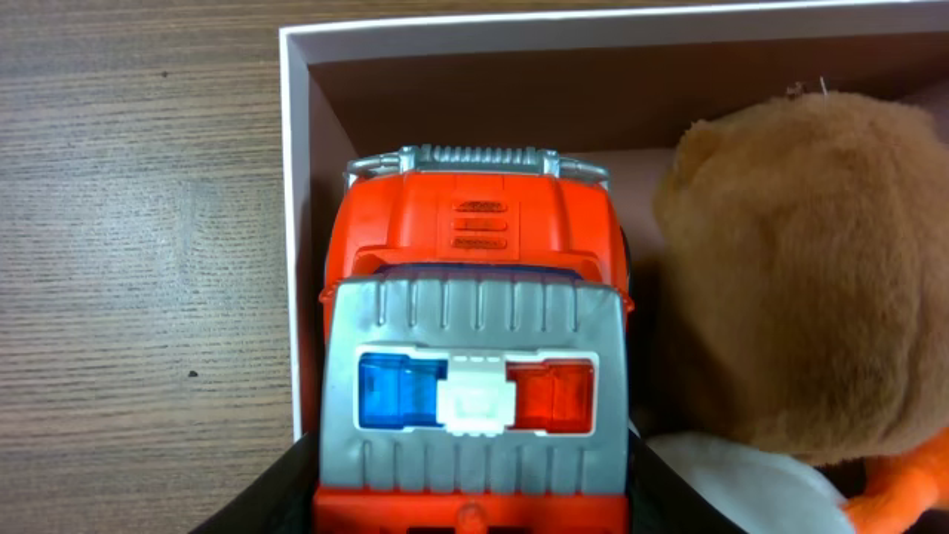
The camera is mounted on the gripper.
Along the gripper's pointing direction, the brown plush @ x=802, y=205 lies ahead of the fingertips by 4.1 cm.
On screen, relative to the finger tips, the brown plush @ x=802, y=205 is higher.
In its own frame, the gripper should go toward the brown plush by 8.1 cm to the right and 3.5 cm up.
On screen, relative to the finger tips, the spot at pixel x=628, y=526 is lower.
